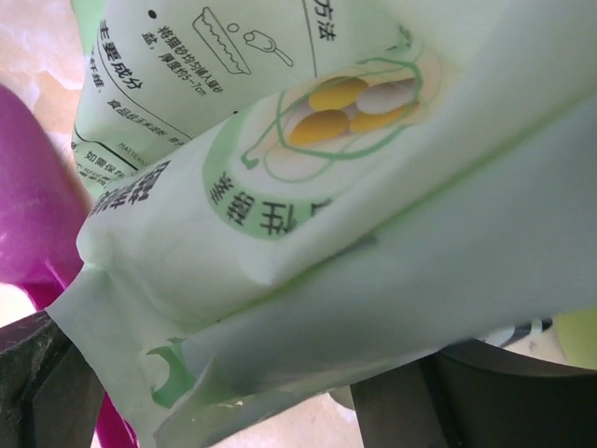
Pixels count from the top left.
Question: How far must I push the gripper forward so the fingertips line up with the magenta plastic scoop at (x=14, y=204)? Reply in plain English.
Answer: 4.3 centimetres along the approach axis.

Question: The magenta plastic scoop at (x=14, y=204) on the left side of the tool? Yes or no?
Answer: yes

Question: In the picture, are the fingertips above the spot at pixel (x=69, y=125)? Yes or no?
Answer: No.

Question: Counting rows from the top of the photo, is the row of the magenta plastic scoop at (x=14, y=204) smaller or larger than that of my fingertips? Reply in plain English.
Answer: The row number is smaller for the magenta plastic scoop at (x=14, y=204).

